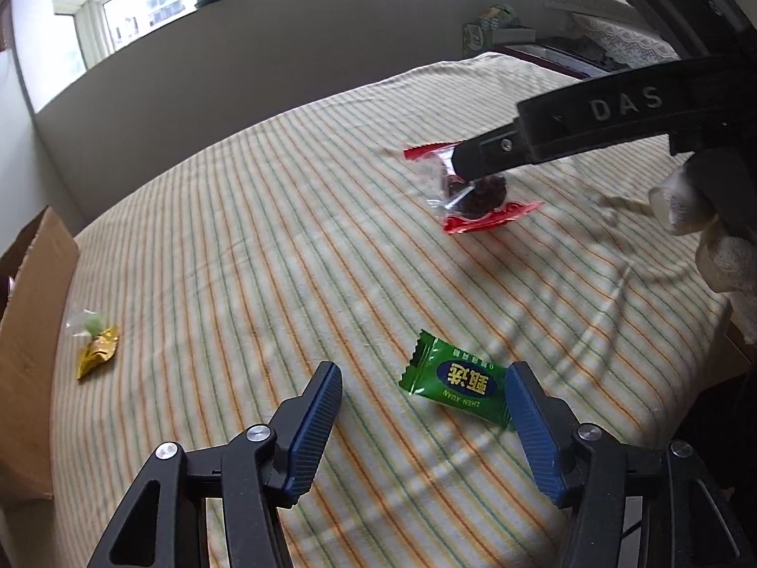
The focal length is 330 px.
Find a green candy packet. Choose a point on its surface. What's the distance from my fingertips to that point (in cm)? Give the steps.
Where the fingertips would meet: at (421, 368), depth ≈ 13.1 cm
Green candy packet: at (442, 372), depth ≈ 10.7 cm
Forward = object depth - fingertip depth = 10.7 - 13.1 = -2.4 cm
Right of the fingertips ≈ 0.7 cm
Down from the fingertips ≈ -0.5 cm
Total distance = √(forward² + right² + down²) = √((-2.4)² + 0.7² + (-0.5)²) = 2.5 cm
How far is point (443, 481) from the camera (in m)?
0.100
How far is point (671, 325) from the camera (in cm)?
13.1
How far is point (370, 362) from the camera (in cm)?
13.2
